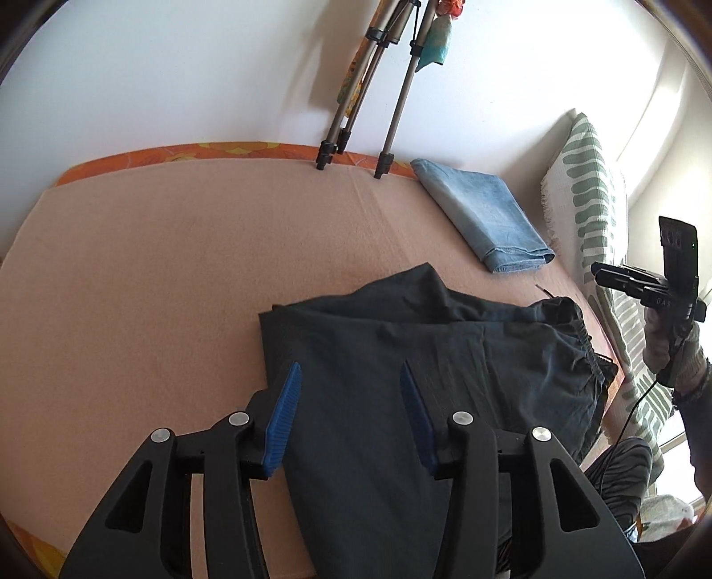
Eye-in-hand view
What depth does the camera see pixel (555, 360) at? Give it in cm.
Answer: 26.8
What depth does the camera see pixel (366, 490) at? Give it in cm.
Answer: 15.6
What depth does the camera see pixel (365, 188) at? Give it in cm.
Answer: 43.8
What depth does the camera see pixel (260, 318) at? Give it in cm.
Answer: 22.4
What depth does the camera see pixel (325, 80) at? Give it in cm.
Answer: 36.5
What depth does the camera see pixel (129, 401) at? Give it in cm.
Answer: 15.3
